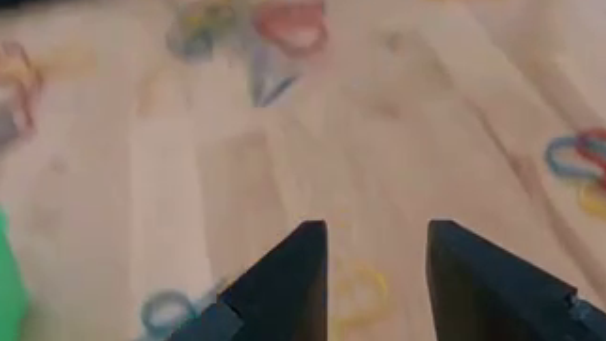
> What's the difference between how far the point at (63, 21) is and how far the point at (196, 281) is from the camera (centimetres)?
24.4 cm behind.
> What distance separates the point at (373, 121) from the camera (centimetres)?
Close to 41.6 cm.
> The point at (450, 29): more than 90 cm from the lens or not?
No.
